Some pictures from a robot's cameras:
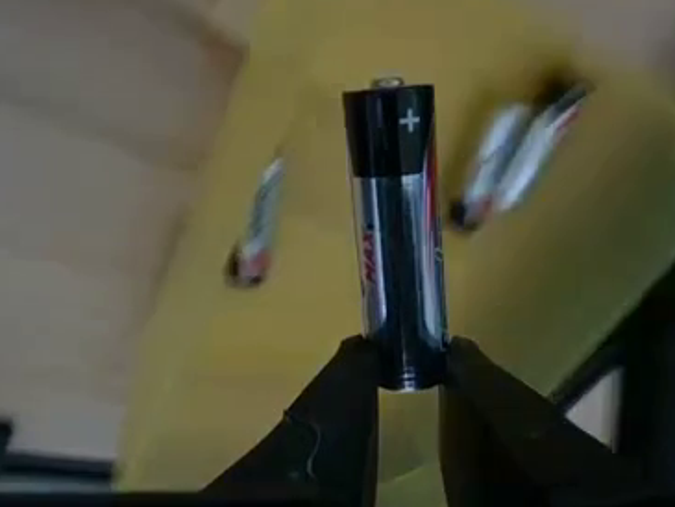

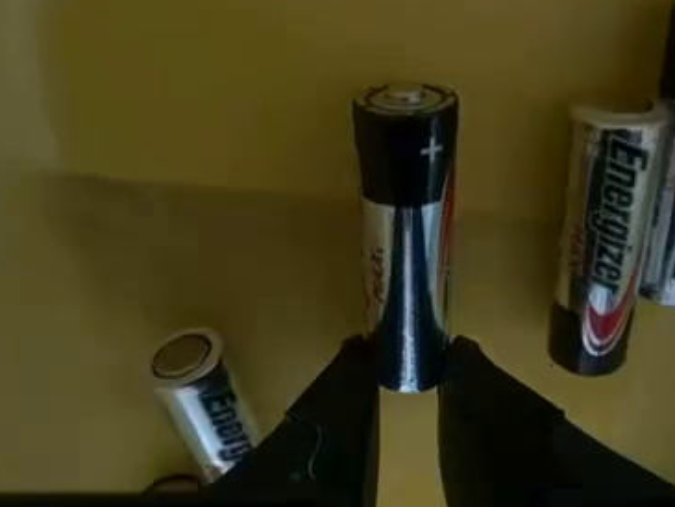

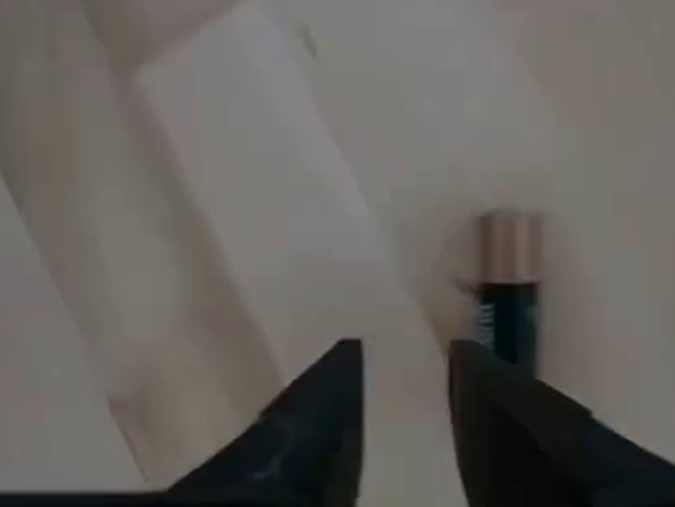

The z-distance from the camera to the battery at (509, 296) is 13.3 cm.
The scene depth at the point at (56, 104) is 17.1 cm.
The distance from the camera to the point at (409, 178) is 14.7 cm.
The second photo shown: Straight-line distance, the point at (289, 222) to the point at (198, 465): 4.9 cm.
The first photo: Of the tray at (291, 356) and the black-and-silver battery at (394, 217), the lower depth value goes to the black-and-silver battery.
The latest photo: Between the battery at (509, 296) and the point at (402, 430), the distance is 4.4 cm.
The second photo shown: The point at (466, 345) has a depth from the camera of 9.7 cm.
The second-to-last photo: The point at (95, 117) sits 8.2 cm from the camera.
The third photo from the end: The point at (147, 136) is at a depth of 17.9 cm.
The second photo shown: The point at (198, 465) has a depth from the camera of 10.9 cm.
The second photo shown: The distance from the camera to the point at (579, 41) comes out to 8.6 cm.
